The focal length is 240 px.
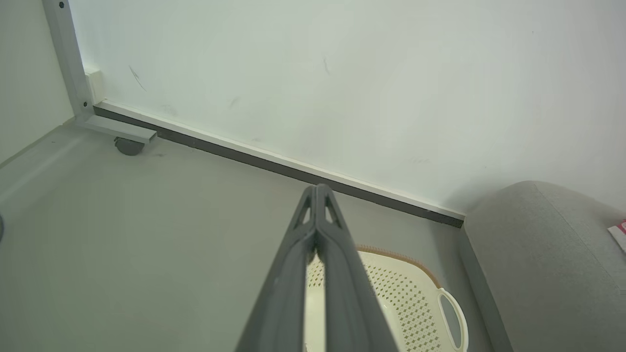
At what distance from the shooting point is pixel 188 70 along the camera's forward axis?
602 millimetres

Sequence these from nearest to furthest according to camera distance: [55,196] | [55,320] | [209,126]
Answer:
[55,320] < [55,196] < [209,126]

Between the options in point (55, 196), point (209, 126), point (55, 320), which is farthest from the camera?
point (209, 126)

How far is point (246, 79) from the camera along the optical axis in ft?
2.00

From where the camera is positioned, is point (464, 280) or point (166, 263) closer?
point (166, 263)

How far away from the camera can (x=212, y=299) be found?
1.575 feet

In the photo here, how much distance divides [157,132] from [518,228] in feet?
3.34

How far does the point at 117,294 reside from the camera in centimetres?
43.5

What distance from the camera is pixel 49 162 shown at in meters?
0.55

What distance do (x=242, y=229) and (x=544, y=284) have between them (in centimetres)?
68.6

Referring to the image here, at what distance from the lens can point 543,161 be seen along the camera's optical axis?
0.70 m

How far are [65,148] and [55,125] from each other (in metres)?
0.10

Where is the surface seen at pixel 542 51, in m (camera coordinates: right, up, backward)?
(0.539, 0.317, -0.525)

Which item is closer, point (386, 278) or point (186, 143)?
point (386, 278)

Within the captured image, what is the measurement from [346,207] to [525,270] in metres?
0.47

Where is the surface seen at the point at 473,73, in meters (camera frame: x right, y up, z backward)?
(0.392, 0.276, -0.568)

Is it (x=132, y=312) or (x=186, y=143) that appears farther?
(x=186, y=143)

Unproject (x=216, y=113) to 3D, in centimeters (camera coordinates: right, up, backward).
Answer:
(-27.0, 20.6, -67.2)

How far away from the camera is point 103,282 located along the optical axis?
1.443 feet

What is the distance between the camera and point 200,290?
0.48 metres

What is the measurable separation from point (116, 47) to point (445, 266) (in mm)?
1101

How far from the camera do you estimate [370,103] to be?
63.3 centimetres

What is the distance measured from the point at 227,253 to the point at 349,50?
55.3 centimetres
